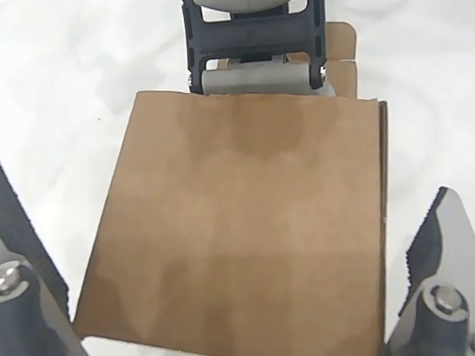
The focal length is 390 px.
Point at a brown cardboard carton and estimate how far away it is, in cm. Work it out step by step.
Position in the image: (242, 265)
Edges: (108, 195), (384, 241)
Apparent span = √((384 − 108)² + (241 − 195)²) = 280 px
Real span ≈ 7.8 cm
Distance from the camera = focal length × real span ÷ apparent span = 390 × 7.8 ÷ 280 = 10.9 cm
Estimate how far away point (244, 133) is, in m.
0.12
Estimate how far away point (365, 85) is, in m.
0.21
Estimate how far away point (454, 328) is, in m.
0.08
